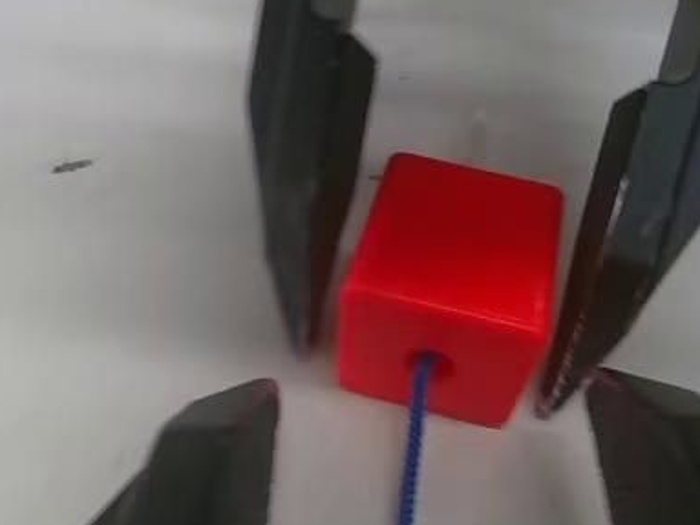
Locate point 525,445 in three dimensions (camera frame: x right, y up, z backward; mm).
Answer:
(28, -29, -112)

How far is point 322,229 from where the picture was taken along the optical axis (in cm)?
10.8

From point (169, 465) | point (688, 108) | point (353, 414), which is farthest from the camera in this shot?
point (353, 414)

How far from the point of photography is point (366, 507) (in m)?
0.10

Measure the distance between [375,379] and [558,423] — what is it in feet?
0.10

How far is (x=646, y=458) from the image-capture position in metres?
0.07

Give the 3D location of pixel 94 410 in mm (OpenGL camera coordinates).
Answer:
(-41, -24, -114)

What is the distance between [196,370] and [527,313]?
55mm

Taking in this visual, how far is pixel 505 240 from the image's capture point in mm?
107

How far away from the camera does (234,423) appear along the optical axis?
2.88 inches

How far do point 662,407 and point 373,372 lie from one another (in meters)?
0.05

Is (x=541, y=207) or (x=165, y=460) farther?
(x=541, y=207)

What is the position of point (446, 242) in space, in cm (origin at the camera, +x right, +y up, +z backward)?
(1.4, 0.3, -10.6)

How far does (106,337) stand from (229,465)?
0.204 ft

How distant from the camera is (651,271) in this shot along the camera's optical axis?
97 mm

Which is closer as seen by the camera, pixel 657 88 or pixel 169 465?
pixel 169 465

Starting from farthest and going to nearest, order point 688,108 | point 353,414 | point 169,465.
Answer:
point 353,414 > point 688,108 > point 169,465

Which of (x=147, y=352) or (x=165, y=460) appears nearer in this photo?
(x=165, y=460)

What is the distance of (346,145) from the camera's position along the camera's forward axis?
0.362ft

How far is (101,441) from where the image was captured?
111 mm

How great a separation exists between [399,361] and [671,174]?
0.05 metres

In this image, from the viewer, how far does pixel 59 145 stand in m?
0.15
